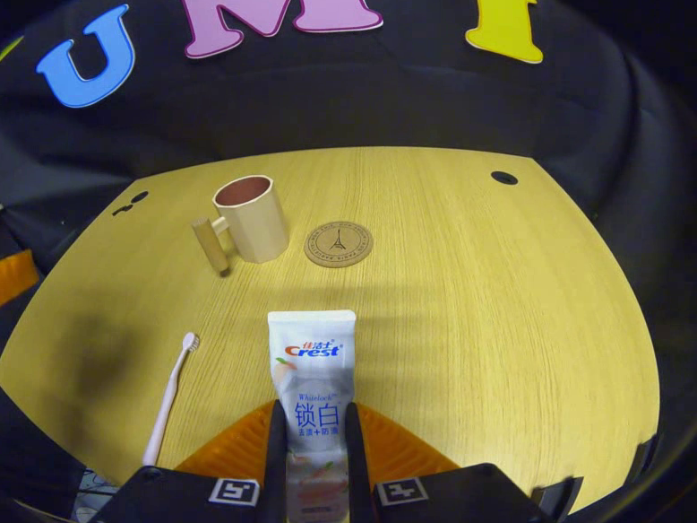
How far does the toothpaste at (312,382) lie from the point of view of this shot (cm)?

About 13.2 cm

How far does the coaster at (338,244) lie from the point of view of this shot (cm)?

About 39.0 cm

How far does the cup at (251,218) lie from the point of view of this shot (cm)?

About 33.4 cm

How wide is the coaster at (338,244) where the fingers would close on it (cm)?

About 9.3 cm

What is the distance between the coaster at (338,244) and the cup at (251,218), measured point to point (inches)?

About 5.0 in

